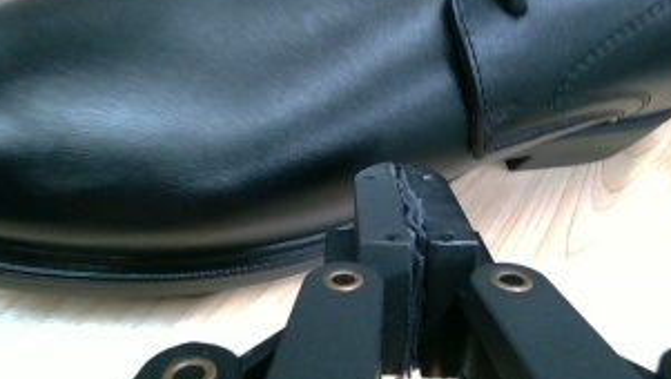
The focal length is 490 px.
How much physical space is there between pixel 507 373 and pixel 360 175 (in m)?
0.06

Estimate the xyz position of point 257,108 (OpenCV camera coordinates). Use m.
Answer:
(-0.020, -0.021, 0.126)

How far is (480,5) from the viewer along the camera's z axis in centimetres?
13.8

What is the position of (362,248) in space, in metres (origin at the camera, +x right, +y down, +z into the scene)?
(0.004, 0.010, 0.080)

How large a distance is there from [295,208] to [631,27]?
11.5 cm

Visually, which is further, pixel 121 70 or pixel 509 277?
pixel 121 70

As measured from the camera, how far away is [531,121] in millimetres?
149

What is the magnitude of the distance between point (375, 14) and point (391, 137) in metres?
0.04

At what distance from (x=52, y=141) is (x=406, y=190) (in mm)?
82

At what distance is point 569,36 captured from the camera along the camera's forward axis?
14.2cm

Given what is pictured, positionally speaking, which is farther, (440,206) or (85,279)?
(85,279)

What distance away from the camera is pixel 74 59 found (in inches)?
4.79

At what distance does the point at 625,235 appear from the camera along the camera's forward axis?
0.673 feet

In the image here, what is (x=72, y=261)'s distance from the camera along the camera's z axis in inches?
4.81

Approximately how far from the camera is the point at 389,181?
4.00 inches

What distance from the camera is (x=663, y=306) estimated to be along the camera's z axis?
19.4 centimetres

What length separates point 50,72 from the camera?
119 mm

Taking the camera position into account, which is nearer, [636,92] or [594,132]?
[636,92]

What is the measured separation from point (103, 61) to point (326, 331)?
97 millimetres

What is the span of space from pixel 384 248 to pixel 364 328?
0.064 feet

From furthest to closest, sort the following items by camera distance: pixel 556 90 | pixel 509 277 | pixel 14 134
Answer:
pixel 556 90 > pixel 14 134 > pixel 509 277

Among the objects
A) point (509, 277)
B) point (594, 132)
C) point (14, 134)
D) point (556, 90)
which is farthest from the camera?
point (594, 132)

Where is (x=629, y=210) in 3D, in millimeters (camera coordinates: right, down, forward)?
(132, 10, 213)
